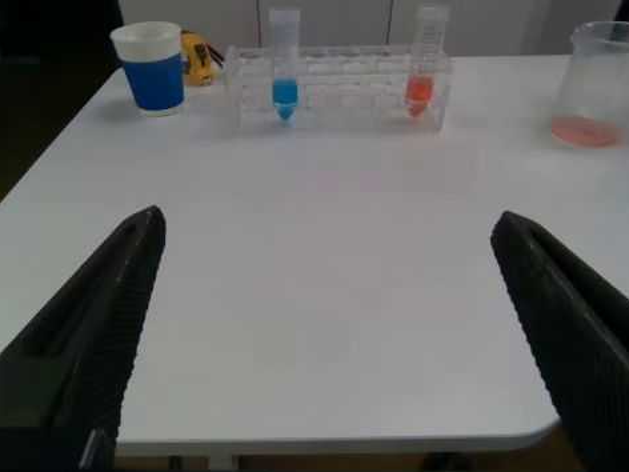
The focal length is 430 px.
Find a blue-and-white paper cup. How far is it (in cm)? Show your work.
Location: (145, 40)
Edge pixels: (124, 70), (182, 67)
Apparent size = √((182 − 124)² + (70 − 67)²) = 58 px
True size ≈ 6.4 cm
Distance from the camera = focal length × true size / apparent size = 430 × 6.4 / 58 = 47.4 cm
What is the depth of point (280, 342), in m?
0.27
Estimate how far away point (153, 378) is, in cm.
25.3
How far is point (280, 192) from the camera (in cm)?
39.6
